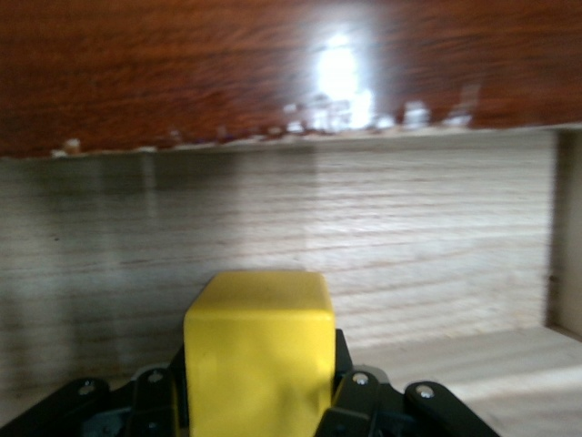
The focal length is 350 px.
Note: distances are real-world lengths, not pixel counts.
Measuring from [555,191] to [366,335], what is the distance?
0.130 metres

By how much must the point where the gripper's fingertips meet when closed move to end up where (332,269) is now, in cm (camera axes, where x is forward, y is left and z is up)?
(1.3, -3.0, 3.5)

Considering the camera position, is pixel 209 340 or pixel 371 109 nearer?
pixel 371 109

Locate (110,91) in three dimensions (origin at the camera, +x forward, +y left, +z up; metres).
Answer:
(0.073, 0.038, 0.027)

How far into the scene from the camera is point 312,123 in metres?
0.080

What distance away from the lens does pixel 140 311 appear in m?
0.165

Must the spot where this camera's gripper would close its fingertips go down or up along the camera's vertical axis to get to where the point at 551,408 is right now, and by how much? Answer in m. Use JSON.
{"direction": "down", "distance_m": 0.019}

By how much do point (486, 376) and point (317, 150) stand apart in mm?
131

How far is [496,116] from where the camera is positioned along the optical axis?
0.087 meters

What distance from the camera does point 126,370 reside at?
168mm

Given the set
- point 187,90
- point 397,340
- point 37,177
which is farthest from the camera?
point 397,340

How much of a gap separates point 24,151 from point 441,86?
94 millimetres

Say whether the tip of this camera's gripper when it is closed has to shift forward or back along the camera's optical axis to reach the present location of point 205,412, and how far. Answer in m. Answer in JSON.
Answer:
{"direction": "back", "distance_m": 0.044}

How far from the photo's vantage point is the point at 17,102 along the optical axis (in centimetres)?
7.1

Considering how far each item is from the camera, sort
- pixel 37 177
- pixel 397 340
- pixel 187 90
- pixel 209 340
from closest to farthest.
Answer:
pixel 187 90 < pixel 209 340 < pixel 37 177 < pixel 397 340

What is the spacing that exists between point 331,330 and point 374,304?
7.0 cm

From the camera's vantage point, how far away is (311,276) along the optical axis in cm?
15.4

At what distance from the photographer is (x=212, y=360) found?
11.9 cm

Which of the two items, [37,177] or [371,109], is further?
[37,177]

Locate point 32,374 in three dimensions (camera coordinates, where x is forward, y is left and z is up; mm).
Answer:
(162, 121, -72)

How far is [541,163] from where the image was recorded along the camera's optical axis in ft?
0.617

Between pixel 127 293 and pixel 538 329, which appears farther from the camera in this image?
pixel 538 329

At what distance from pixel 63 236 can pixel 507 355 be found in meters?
0.220

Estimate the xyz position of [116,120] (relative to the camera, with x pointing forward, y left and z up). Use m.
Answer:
(0.074, 0.037, 0.021)

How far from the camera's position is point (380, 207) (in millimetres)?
177

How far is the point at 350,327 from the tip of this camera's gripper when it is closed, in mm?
45

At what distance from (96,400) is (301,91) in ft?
0.355
